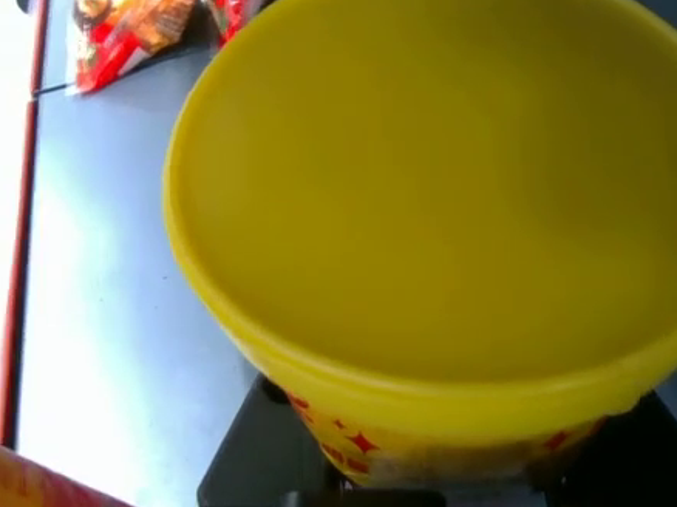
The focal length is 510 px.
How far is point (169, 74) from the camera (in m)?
0.465
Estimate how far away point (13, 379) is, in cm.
28.7
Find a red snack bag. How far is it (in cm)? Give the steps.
Pixel: (130, 23)
Edges: (70, 42), (175, 42)
Apparent size = 175 - 70 = 105 px
Actual size: about 9.2 cm
Distance from the camera = focal length * actual size / apparent size = 510 * 9.2 / 105 = 44.7 cm
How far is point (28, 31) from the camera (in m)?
0.530
